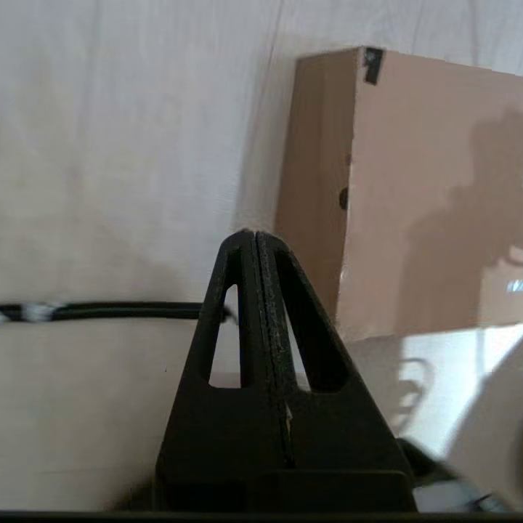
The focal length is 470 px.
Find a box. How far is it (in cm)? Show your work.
Pixel: (427, 139)
Endpoints: (393, 334), (439, 60)
Size in pixels = √((439 − 393)² + (334 − 60)²) = 278 px
Real size ≈ 31.2 cm
Distance = focal length × real size / size in pixels = 470 × 31.2 / 278 = 52.7 cm
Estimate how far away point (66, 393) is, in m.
0.604
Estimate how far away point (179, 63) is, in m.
0.547
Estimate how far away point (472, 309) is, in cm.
60.5
